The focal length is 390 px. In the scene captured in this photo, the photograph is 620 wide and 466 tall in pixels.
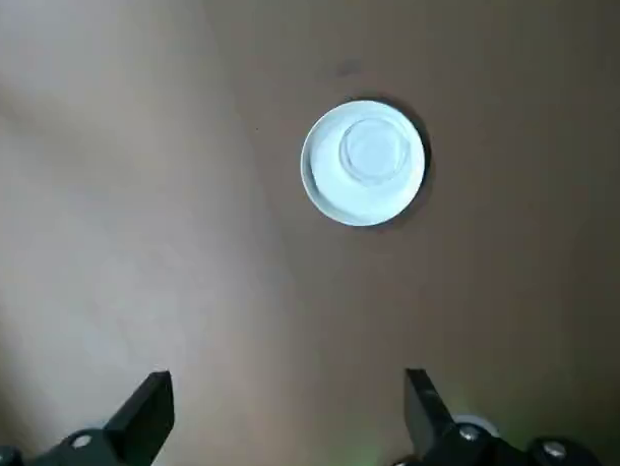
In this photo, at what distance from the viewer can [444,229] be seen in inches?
24.42

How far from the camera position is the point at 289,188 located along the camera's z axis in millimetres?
618

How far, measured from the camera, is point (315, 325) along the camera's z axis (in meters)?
0.66

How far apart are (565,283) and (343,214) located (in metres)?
0.38

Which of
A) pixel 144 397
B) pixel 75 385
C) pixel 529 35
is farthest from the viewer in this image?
pixel 75 385

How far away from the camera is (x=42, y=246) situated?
65.4cm

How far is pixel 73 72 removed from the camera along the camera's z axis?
0.60m

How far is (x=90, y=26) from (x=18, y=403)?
26.09 inches

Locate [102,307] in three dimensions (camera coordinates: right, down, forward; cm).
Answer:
(-35.5, 12.8, 67.1)

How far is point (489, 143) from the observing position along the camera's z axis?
0.59 m

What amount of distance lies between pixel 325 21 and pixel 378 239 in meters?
0.33

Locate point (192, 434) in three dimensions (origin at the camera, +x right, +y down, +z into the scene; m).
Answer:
(-0.215, 0.370, 0.715)

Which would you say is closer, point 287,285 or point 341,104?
point 341,104

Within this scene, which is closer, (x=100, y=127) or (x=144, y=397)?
(x=144, y=397)

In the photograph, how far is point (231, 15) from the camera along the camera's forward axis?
1.874 feet

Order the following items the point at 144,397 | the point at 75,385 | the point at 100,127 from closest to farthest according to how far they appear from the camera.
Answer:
the point at 144,397 < the point at 100,127 < the point at 75,385

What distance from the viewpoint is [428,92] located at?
580mm

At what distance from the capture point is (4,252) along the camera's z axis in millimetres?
657

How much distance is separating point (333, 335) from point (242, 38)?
19.17 inches

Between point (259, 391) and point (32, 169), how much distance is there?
52.5 cm

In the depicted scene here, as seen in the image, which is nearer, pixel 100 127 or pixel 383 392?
pixel 100 127

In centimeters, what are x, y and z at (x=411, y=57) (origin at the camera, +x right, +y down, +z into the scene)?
(14.8, -25.6, 57.2)

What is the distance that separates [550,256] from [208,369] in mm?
599
